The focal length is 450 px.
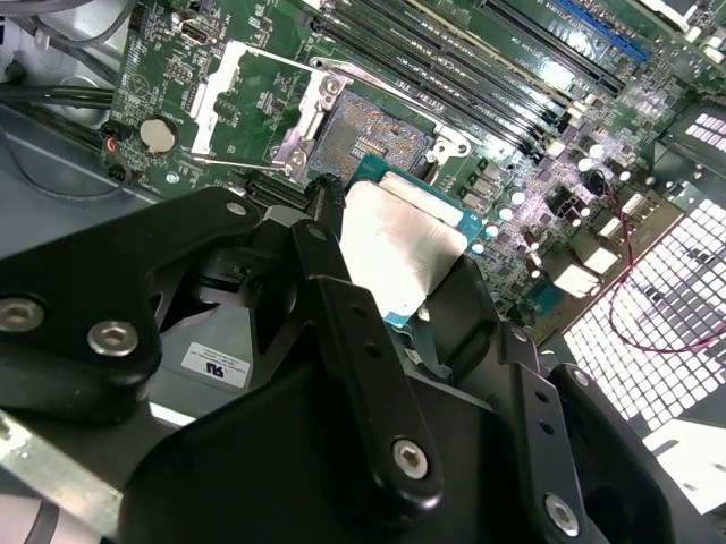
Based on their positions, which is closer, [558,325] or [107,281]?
[107,281]

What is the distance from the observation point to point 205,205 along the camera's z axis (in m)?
0.103

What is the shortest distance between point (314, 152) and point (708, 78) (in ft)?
0.636

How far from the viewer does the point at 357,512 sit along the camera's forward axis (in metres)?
0.061

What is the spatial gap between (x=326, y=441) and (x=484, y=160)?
0.232m

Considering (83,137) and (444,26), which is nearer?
(444,26)

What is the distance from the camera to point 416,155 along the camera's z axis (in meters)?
0.265

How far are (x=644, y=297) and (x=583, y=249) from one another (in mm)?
47

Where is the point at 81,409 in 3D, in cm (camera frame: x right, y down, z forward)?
(-3.8, 1.9, 6.0)

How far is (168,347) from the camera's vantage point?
0.208 m

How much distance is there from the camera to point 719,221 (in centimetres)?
22.4

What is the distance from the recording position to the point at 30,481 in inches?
2.41

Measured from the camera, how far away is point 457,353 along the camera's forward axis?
0.134 metres

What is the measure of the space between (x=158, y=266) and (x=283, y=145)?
0.618ft

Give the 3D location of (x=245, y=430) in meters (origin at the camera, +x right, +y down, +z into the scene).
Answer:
(-0.017, 0.024, 0.065)

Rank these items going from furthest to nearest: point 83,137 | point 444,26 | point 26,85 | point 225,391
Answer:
point 83,137 → point 26,85 → point 444,26 → point 225,391

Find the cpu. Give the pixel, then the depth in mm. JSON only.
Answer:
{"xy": [391, 249], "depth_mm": 152}

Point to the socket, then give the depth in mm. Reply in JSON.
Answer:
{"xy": [370, 132], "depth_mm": 258}

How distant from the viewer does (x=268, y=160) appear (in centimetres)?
27.3
